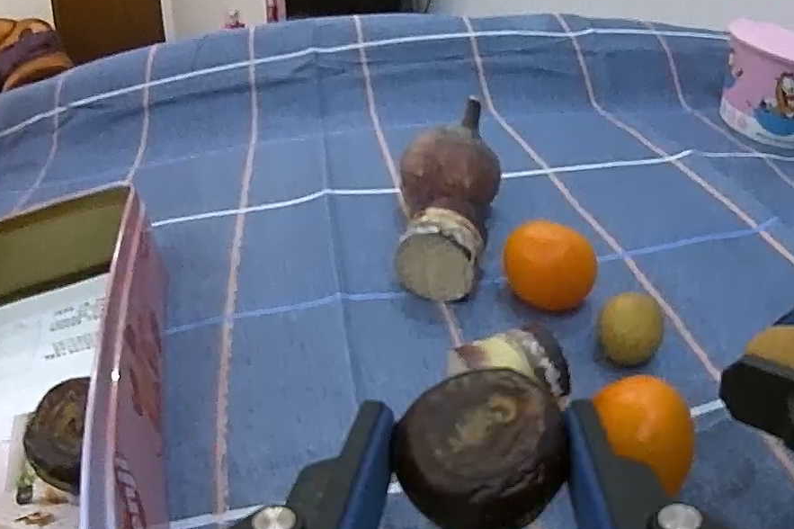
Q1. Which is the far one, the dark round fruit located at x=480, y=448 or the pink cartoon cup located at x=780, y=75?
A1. The pink cartoon cup sits farther back.

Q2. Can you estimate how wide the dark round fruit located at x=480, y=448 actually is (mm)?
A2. I'd estimate 36mm.

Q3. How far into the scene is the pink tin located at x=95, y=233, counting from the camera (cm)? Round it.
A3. 21cm, roughly.

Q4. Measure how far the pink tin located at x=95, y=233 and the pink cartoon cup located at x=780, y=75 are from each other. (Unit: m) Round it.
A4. I'd say 0.46m.

